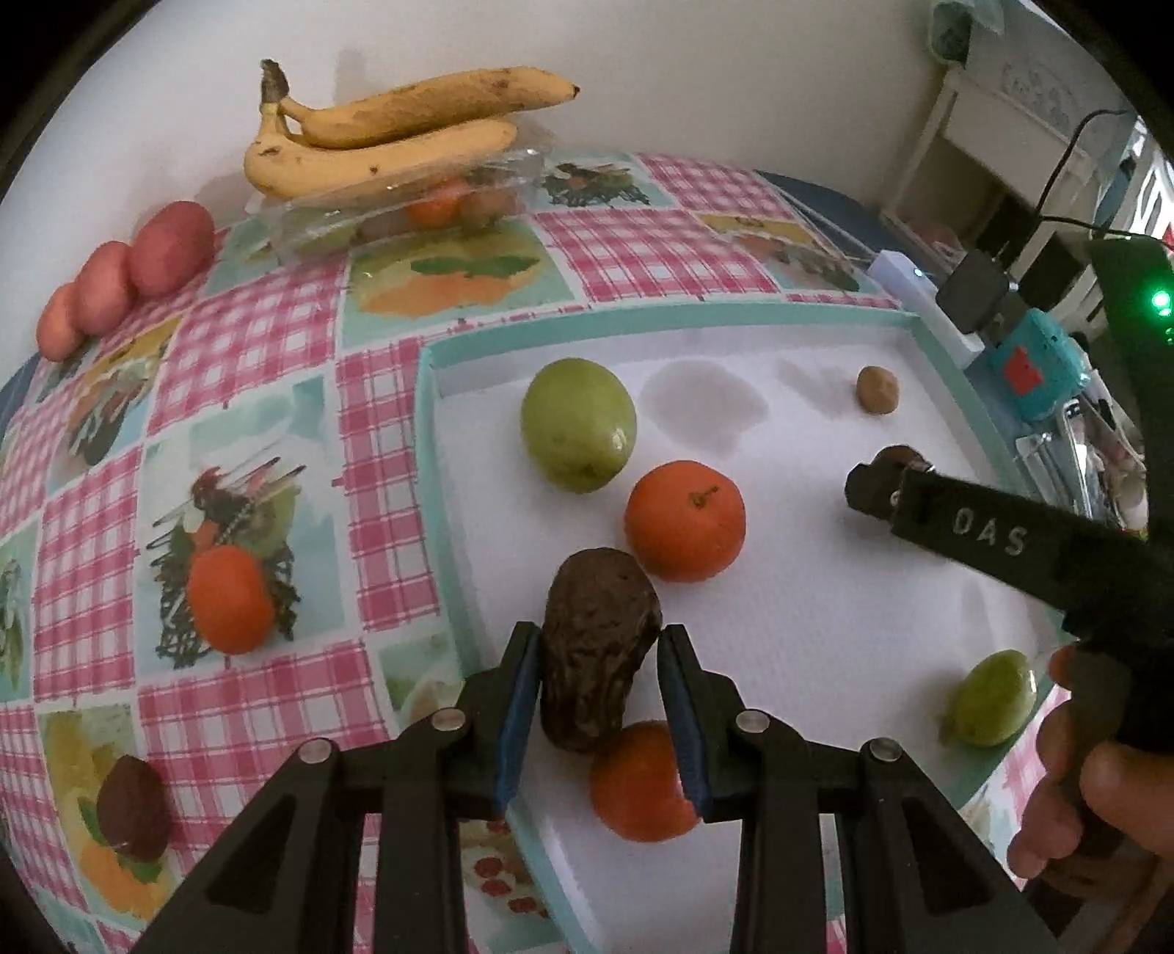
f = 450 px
The orange seen at (687, 511) is approximately four centimetres in width.
The width across the larger wrinkled avocado seen at (601, 627) works out to three centimetres.
From the camera's viewpoint, the farther of the tray seen at (841, 630) and the orange seen at (687, 511) is the tray.
In the real scene, the orange seen at (687, 511) and the larger wrinkled avocado seen at (601, 627) are separated by four centimetres, point to point.
